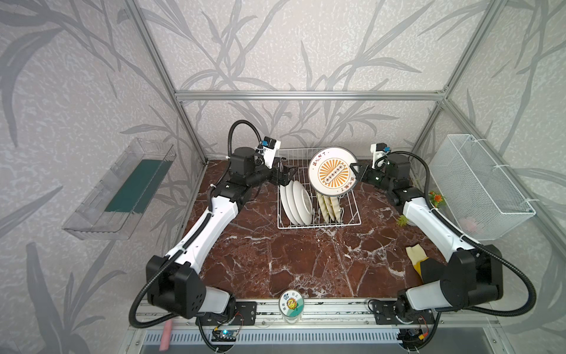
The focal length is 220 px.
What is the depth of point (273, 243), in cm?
92.0
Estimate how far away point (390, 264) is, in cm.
86.8
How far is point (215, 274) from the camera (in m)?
0.85
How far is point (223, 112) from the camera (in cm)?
105.3
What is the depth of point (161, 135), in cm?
91.0
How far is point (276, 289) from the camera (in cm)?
80.6
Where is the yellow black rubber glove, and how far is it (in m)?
(421, 262), 0.850 m
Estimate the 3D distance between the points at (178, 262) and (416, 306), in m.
0.64
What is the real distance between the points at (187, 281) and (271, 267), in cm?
50.0
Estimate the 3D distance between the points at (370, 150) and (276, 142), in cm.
33.6
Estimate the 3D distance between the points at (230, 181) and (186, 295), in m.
0.29
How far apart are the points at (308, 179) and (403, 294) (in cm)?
48.8
